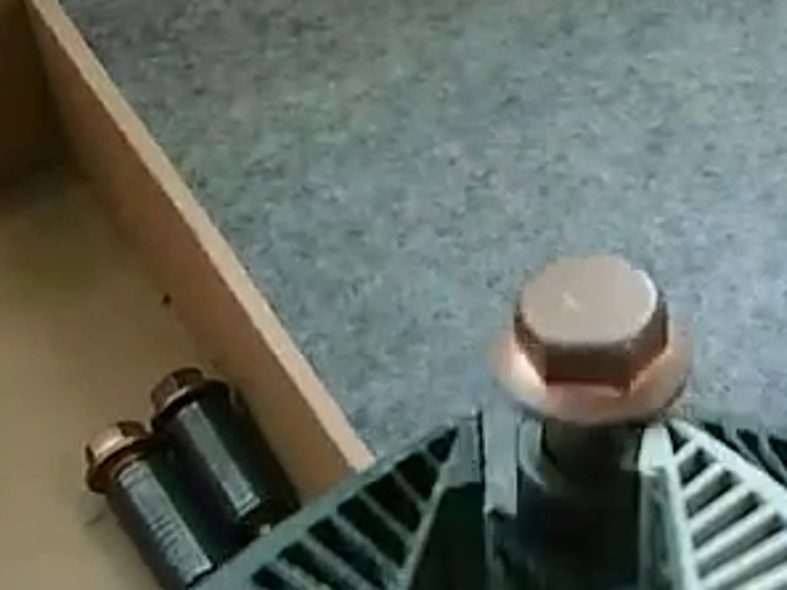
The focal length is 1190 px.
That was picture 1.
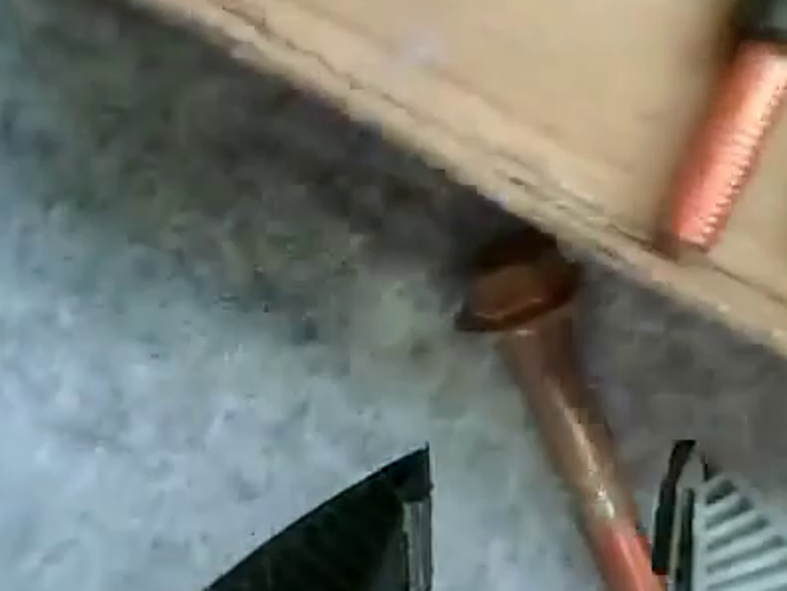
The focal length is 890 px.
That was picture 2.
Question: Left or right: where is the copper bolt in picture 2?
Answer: right

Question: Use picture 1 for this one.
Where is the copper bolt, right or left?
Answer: right

